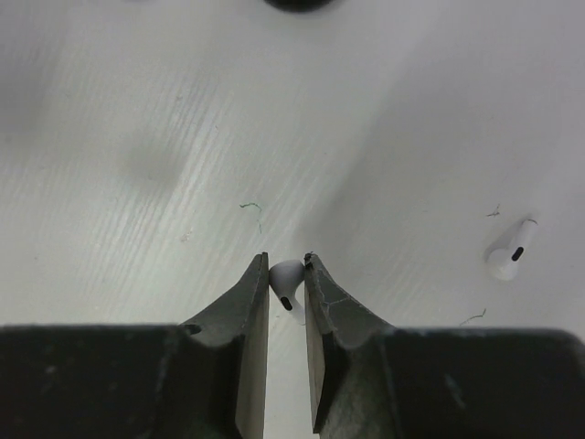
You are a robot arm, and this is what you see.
Operator: please estimate depth for the point at (x=108, y=144)
A. 52 mm
B. 175 mm
C. 28 mm
D. 95 mm
Robot: B. 175 mm
Operator: Camera-to-point at (x=304, y=344) range?
A. 199 mm
B. 57 mm
C. 107 mm
Robot: A. 199 mm
Operator: What's the distance between the point at (x=108, y=144) and the point at (x=337, y=102)?
A. 114 mm
B. 188 mm
Robot: A. 114 mm
Operator: How far is the point at (x=304, y=344) to the point at (x=74, y=171)?
A. 151 mm
B. 227 mm
Robot: A. 151 mm
Operator: The point at (x=526, y=129) is how far from the camera?
A. 171 mm
B. 488 mm
C. 289 mm
D. 826 mm
Robot: A. 171 mm
